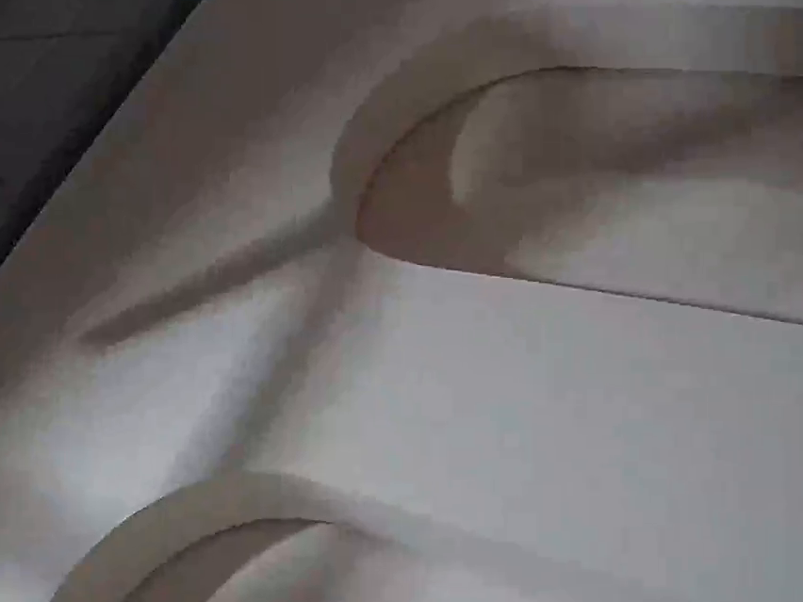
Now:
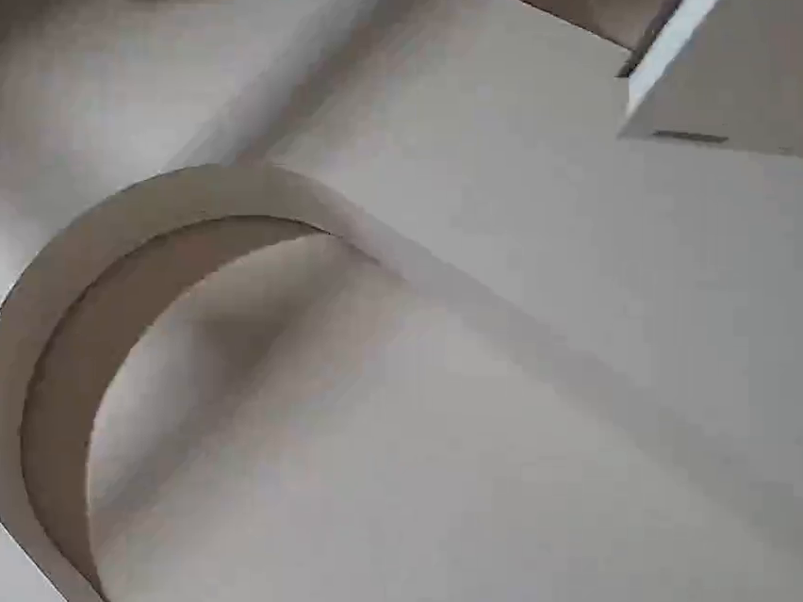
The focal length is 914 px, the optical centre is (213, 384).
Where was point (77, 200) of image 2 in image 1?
[74, 548]
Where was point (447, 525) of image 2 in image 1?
out of view
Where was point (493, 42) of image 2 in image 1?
[423, 309]
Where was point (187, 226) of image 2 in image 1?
[185, 547]
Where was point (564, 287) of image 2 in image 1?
[558, 515]
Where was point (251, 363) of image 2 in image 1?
out of view
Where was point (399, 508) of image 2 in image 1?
out of view
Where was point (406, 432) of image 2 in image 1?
out of view
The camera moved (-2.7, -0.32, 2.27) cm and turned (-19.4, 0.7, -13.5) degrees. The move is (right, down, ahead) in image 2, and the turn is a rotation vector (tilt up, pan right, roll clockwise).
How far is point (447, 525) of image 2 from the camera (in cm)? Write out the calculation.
In image 1: out of view, so can't triangulate
Depth by eye ≈ 147.6 cm
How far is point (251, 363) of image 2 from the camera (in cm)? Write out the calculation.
In image 1: out of view, so can't triangulate
Depth by eye ≈ 170.1 cm
